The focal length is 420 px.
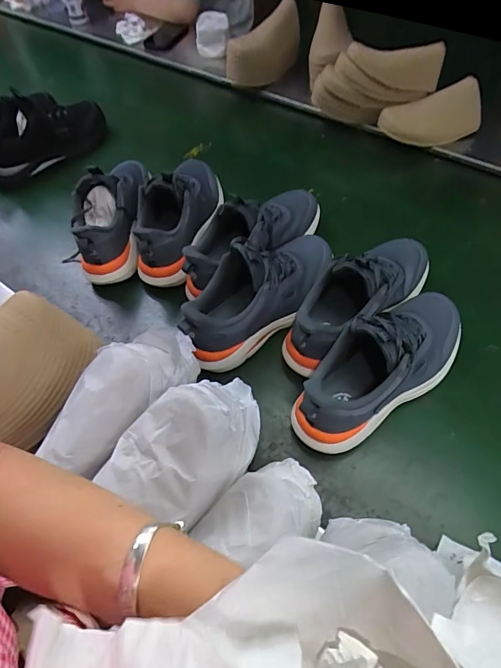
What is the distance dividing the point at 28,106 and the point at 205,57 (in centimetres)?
49.9

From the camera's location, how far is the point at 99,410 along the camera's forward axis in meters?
0.436

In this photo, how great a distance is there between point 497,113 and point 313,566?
979 millimetres

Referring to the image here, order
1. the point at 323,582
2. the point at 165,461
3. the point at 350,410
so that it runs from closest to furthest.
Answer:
the point at 323,582 → the point at 165,461 → the point at 350,410

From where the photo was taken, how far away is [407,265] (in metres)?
0.629

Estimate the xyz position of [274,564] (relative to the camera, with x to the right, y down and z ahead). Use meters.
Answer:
(0.009, 0.087, 0.158)

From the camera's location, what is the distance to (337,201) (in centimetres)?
80.2

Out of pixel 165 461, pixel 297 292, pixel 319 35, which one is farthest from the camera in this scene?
pixel 319 35

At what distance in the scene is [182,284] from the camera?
2.369 feet

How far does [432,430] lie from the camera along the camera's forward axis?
1.836 ft

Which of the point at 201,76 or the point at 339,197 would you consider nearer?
the point at 339,197

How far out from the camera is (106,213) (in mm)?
758

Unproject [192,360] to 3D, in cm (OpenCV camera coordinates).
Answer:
(-7.8, 3.6, 56.7)

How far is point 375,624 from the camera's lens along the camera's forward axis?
143mm

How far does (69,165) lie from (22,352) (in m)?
0.697

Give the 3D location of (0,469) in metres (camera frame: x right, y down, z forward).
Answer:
(-0.158, 0.086, 0.263)

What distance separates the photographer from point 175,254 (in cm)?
68.7

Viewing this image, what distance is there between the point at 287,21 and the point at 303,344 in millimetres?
672

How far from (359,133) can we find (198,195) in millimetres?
361

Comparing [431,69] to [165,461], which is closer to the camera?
[165,461]

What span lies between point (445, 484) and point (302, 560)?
17.43 inches

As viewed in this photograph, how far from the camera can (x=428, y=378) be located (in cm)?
56.8

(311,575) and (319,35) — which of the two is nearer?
(311,575)
